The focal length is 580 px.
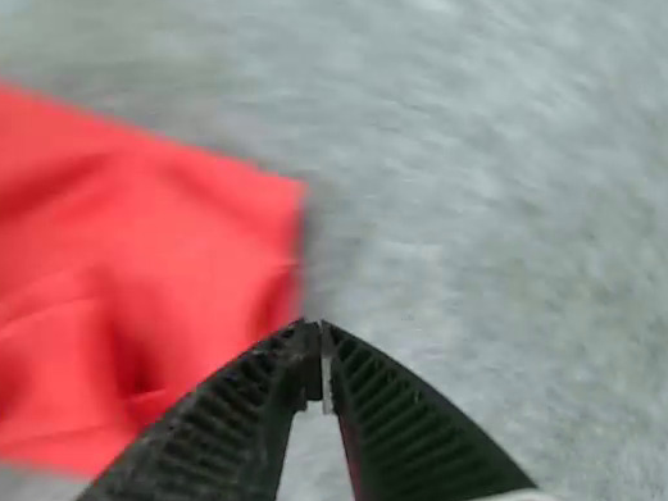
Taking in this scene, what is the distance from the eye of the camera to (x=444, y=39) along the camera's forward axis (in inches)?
9.02

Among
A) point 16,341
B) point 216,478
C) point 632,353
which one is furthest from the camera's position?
point 632,353

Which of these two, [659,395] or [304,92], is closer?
[304,92]

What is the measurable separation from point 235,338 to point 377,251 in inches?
2.57

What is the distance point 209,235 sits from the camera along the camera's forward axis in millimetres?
222

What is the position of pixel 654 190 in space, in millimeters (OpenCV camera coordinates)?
(139, -26, 249)

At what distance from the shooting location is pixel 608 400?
0.256 metres

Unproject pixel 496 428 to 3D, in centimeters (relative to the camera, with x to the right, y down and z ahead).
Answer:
(7.0, 7.7, 25.1)

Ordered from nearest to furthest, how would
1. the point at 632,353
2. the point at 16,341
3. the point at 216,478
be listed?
the point at 216,478 < the point at 16,341 < the point at 632,353

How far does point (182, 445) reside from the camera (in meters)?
0.092

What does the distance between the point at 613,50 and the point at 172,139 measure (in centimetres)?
18.2

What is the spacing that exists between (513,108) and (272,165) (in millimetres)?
101

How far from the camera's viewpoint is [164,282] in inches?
8.78

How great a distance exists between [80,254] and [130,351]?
0.041 metres

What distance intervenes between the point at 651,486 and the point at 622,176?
14.3 centimetres

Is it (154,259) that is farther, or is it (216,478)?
(154,259)

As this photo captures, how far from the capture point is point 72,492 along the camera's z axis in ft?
0.739

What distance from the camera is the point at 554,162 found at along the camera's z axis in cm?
24.1

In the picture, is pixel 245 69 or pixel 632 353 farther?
pixel 632 353

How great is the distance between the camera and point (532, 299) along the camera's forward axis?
246 mm

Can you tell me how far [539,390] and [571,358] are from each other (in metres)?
0.020

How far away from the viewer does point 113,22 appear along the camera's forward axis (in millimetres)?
213

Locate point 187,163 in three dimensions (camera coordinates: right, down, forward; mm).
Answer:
(-54, -32, 219)
